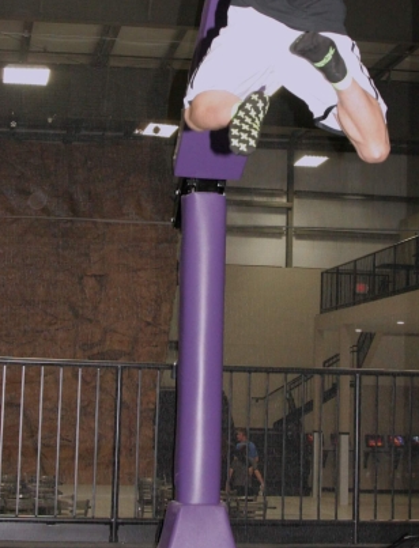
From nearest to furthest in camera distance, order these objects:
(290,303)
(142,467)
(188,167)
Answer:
(188,167)
(142,467)
(290,303)

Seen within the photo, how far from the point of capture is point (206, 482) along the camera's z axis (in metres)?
3.97

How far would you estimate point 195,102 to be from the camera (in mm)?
2564

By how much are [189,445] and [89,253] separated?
6.21 feet

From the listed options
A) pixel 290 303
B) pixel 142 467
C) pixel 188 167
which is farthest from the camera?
pixel 290 303

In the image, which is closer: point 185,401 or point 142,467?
point 185,401

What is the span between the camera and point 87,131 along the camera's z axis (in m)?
5.65

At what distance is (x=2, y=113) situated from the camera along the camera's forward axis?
551cm

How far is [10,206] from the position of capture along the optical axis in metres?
5.48

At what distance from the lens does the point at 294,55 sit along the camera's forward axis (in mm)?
2490

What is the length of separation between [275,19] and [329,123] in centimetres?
33

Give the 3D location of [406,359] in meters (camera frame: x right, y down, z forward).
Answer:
(1.34, 0.59, 6.97)

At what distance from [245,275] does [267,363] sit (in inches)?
22.9

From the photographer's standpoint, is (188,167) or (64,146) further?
(64,146)

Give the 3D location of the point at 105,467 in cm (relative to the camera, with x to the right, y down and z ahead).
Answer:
(-59, 110, 592)

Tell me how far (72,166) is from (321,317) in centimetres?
206

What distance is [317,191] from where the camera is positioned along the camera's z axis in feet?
22.2

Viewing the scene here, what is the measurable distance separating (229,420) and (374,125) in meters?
2.60

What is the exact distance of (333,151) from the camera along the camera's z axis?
6761mm

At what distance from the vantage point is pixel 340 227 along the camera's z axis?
266 inches

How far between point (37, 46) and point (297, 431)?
2.89 m

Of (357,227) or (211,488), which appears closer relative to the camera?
(211,488)

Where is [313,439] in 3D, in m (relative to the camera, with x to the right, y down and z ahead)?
(0.70, 1.11, 6.90)
